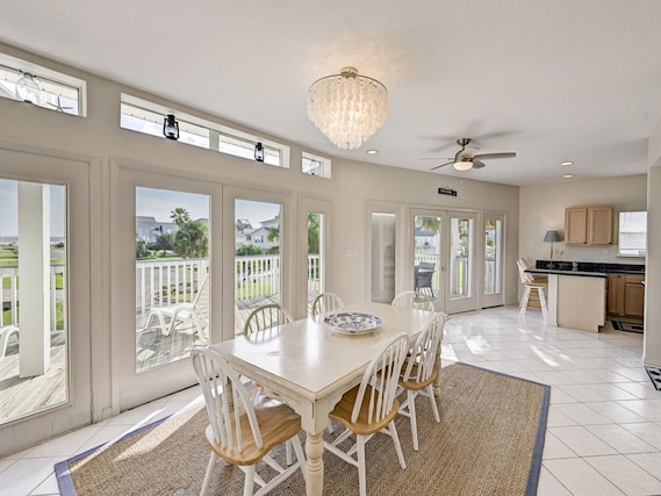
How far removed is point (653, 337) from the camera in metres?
3.27

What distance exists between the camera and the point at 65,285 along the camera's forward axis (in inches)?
90.2

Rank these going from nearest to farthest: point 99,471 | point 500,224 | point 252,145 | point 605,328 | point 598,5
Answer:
point 598,5, point 99,471, point 252,145, point 605,328, point 500,224

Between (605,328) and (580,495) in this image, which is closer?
(580,495)

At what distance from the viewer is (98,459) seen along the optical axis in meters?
2.04

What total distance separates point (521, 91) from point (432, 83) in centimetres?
75

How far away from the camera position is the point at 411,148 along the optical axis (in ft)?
13.0

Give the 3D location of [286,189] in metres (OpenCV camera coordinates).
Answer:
(-0.52, -0.69, 3.71)

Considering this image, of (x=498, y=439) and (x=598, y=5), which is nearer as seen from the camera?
(x=598, y=5)

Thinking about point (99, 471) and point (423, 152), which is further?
point (423, 152)

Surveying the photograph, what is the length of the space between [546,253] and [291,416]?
6.66 meters

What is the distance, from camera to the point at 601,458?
195cm

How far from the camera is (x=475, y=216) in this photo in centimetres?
603

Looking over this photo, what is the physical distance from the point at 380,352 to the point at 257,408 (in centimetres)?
83

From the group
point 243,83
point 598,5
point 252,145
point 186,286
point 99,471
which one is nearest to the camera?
point 598,5

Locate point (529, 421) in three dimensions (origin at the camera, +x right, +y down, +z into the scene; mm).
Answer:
(1580, 1372, 2367)

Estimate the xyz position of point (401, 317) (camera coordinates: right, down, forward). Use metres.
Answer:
(0.61, 0.59, 2.60)

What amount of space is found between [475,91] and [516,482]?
271 cm

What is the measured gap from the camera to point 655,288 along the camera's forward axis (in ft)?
10.6

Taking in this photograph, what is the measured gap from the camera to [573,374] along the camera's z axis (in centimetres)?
316

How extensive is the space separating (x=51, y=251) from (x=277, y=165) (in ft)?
7.14

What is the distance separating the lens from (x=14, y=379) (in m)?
2.16

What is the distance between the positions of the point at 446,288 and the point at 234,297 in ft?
13.2
